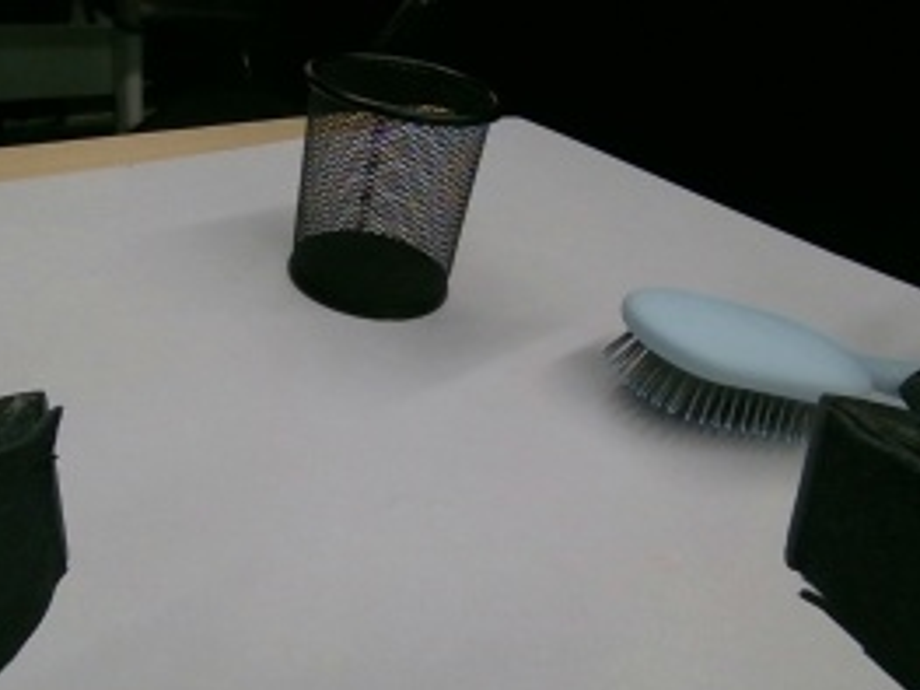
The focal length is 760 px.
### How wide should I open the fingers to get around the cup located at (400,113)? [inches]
Around 3 inches.

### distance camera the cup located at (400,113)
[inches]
Around 12 inches.

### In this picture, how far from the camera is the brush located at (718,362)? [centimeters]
Around 31 centimeters.

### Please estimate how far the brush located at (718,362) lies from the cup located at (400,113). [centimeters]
Around 16 centimeters.

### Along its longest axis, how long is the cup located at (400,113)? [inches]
Around 5 inches.

